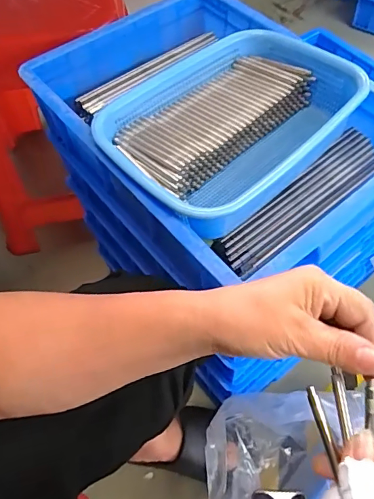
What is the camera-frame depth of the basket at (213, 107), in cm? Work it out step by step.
Opposite edges: (143, 189), (318, 47)
True size parallel to the image plane ≈ 26.0 cm
Apparent size = √((318 - 143)² + (189 - 47)²) = 225 px
Focal length ≈ 440 px
Distance = focal length × true size / apparent size = 440 × 26.0 / 225 = 50.8 cm
